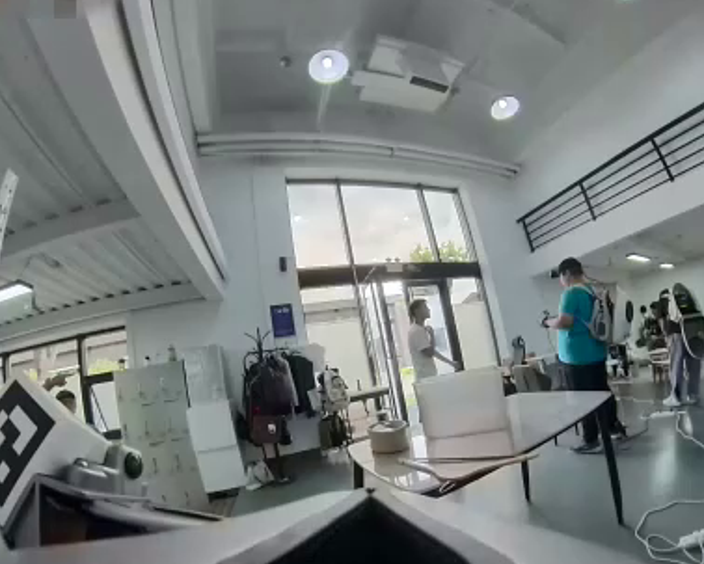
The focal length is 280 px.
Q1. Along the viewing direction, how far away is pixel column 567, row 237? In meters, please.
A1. ~4.56 m

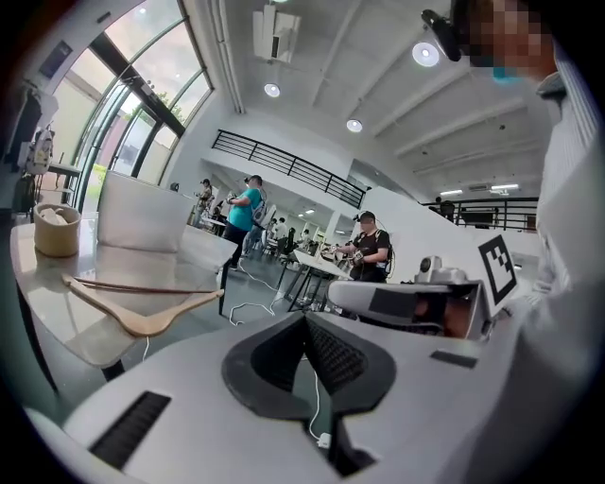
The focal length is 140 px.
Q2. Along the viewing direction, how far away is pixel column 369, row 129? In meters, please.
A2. ~4.84 m

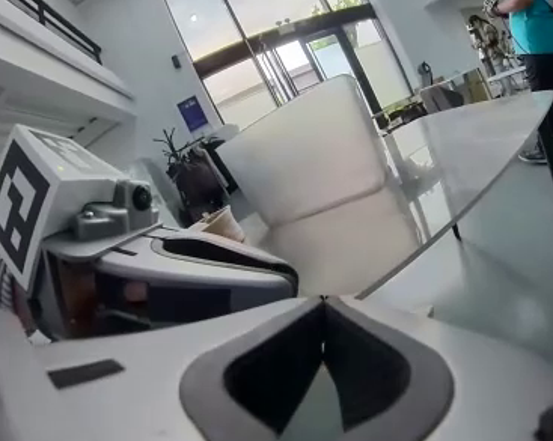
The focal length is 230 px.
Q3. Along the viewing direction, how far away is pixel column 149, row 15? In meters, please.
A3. ~2.61 m

